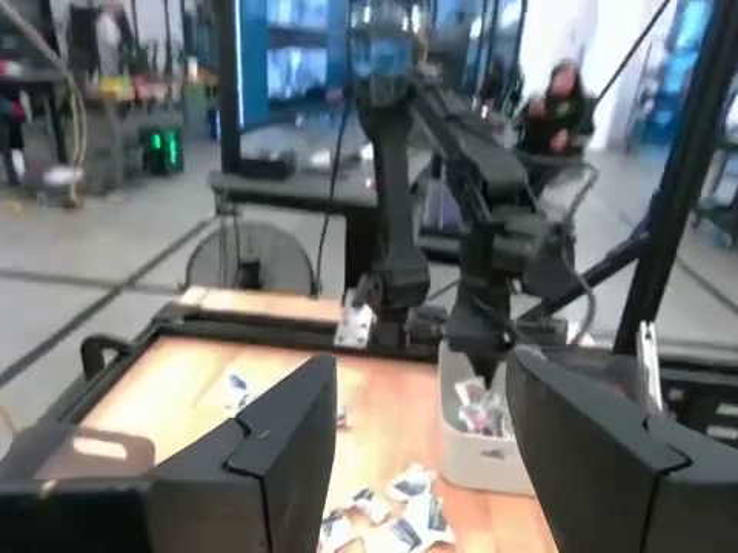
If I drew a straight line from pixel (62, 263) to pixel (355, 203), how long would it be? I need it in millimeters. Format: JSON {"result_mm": 2749}
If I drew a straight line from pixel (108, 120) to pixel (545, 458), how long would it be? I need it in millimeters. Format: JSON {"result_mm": 5237}
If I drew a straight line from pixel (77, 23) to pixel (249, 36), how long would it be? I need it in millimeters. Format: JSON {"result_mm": 4281}
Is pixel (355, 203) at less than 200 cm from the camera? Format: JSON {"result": true}
